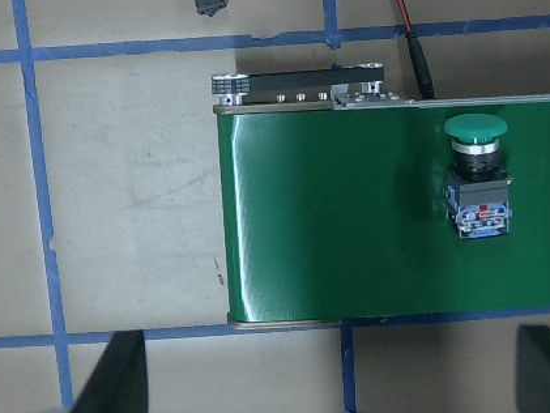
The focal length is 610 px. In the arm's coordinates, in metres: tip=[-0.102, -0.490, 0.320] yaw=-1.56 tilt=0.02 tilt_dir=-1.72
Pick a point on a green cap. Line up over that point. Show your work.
Green cap: pixel (474, 128)
Spot straight below the gripper: (293, 165)
Error right in the image ≈ 0.116 m
Error up in the image ≈ 0.025 m
Image right, in the arm's axes = (cos(yaw), sin(yaw)) = (cos(-1.56), sin(-1.56)) = (0.011, -1.000)
Image up, in the arm's axes = (-sin(yaw), cos(yaw)) = (1.000, 0.011)
Move = error right · image right + error up · image up = 0.116 · (0.011, -1.000) + 0.025 · (1.000, 0.011) = (0.026, -0.116) m
New position = tip + move = (-0.102, -0.490) + (0.026, -0.116) = (-0.076, -0.606) m
Length of the move = √(0.026² + (-0.116)²) = 0.119 m
Already lined up (within 0.02 m)? 0.119 ≥ 0.02, so no
